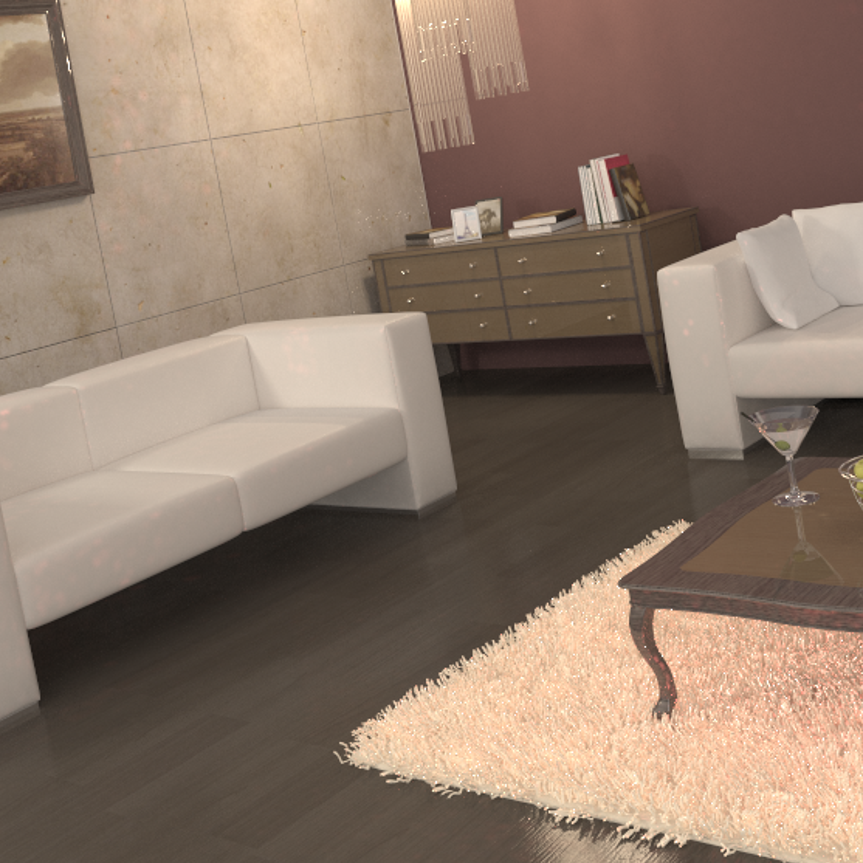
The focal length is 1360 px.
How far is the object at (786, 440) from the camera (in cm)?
297.7
